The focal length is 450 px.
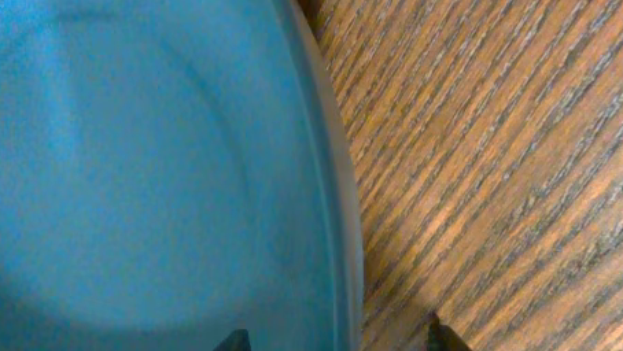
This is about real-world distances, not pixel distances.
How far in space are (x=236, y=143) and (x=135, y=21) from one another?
0.041 metres

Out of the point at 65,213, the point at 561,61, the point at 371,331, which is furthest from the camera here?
the point at 65,213

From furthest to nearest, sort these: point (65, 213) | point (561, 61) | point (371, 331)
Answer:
point (65, 213)
point (371, 331)
point (561, 61)

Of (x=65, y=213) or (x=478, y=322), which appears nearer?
(x=478, y=322)

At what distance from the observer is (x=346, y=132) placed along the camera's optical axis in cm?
10.1

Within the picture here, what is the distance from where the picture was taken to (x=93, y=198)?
13.1cm

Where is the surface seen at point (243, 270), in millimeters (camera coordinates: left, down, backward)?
(17, 24, -112)

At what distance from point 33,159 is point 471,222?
129mm

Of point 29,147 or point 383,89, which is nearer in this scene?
point 383,89

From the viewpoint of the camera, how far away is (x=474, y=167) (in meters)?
0.090

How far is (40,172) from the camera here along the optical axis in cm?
13.9

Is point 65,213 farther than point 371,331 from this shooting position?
Yes

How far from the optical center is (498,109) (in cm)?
8.7

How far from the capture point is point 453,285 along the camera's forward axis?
0.093 metres

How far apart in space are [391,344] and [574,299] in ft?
0.130

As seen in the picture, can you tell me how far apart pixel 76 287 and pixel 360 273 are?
0.299 feet

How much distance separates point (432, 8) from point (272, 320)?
0.081 m

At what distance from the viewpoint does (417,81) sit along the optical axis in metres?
0.093

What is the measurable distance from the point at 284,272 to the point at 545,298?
2.26 inches

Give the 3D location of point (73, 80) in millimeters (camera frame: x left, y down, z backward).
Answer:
(67, -27, -128)

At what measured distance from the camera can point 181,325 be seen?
0.401 feet

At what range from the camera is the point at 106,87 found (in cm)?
12.3

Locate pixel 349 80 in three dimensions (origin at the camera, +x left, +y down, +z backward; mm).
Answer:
(-9, -21, -99)
